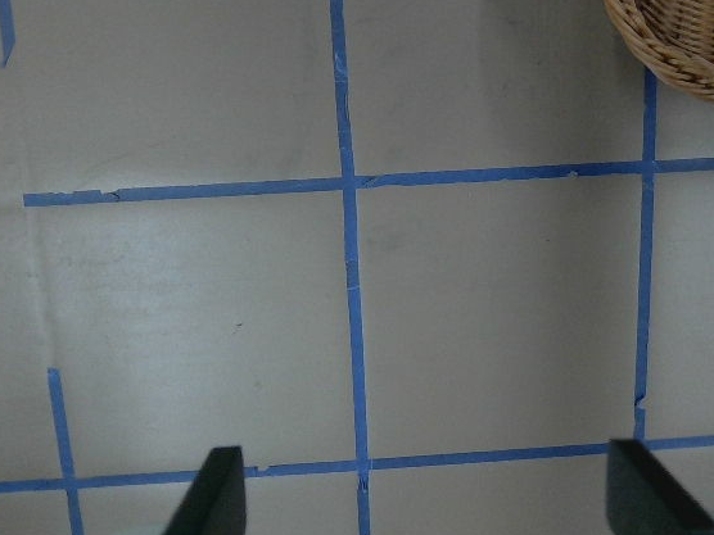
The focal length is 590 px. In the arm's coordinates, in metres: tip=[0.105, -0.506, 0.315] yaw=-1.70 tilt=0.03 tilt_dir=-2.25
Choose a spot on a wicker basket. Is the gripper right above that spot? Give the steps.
Wicker basket: pixel (696, 0)
Spot straight below the gripper: (382, 270)
Offset right in the image ≈ 0.233 m
Offset up in the image ≈ 0.202 m
Image right, in the arm's axes = (cos(yaw), sin(yaw)) = (cos(-1.70), sin(-1.70)) = (-0.129, -0.992)
Image up, in the arm's axes = (-sin(yaw), cos(yaw)) = (0.992, -0.129)
Move = offset right * image right + offset up * image up = 0.233 * (-0.129, -0.992) + 0.202 * (0.992, -0.129) = (0.170, -0.257) m
Goal = tip + move = (0.105, -0.506) + (0.170, -0.257) = (0.275, -0.763) m
Length of the move = sqrt(0.170^2 + (-0.257)^2) = 0.308 m
Lined up (within 0.02 m)? 0.308 >= 0.02, so no
